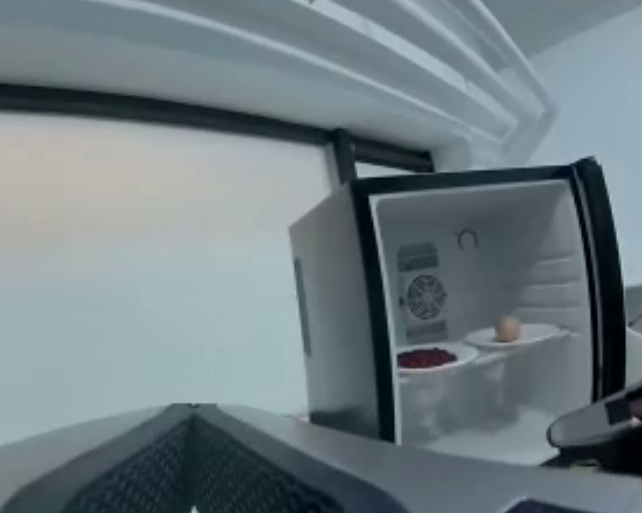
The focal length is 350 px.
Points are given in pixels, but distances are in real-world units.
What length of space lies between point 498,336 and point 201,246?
0.892 m

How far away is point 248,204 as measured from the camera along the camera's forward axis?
131.0 centimetres

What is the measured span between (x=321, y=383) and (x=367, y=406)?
0.665 feet

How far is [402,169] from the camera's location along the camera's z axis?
2157mm

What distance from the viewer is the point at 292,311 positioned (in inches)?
54.52

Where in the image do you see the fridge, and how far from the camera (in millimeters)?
[482, 306], 741 millimeters

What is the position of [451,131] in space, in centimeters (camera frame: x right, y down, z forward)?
(78.3, -69.8, 207.7)

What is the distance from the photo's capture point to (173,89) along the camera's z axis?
101.9cm

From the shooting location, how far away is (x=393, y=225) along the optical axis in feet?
2.271

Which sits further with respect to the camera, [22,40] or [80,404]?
[80,404]

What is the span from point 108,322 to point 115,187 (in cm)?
42.9

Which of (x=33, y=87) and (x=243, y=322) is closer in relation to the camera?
(x=33, y=87)

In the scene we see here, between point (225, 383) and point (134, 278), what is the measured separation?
474 mm

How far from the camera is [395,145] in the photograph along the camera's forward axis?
206.1cm

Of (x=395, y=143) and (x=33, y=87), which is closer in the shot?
(x=33, y=87)

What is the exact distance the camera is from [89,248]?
34.30 inches

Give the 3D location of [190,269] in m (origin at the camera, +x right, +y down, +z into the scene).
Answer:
(-0.419, 0.046, 1.100)

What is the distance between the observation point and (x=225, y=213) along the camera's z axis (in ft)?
4.033
